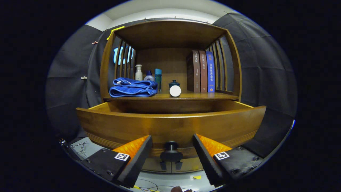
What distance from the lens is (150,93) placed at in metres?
0.290

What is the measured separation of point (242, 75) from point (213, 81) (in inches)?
22.09

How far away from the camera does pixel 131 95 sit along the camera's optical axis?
10.96 inches

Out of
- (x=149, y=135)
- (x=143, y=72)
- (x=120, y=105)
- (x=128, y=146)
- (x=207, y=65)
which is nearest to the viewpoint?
(x=128, y=146)

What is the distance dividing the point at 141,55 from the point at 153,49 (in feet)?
0.335

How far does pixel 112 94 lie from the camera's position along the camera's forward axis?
269 millimetres

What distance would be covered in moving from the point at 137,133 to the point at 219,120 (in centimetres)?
15.2

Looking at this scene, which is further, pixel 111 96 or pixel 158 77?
pixel 158 77

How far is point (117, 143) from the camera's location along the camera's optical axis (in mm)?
144

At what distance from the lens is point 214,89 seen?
17.17 inches

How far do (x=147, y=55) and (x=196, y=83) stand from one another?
1.372ft

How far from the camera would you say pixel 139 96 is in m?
0.283

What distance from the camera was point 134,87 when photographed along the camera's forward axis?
0.941ft

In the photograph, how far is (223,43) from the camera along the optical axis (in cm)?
75.3

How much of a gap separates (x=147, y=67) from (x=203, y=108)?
0.474 metres

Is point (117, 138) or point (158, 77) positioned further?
point (158, 77)

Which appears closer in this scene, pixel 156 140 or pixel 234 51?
pixel 156 140

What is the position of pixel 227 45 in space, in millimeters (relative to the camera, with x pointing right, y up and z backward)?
(694, 787, -724)

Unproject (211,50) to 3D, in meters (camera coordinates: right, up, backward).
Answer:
(0.255, 0.368, -0.448)

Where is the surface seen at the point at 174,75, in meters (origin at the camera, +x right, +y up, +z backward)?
(0.015, 0.192, -0.576)

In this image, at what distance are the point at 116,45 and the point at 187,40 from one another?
0.962 meters

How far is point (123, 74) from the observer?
1.377ft

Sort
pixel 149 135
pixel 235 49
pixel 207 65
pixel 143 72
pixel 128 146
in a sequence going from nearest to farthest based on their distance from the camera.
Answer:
pixel 128 146, pixel 149 135, pixel 235 49, pixel 207 65, pixel 143 72
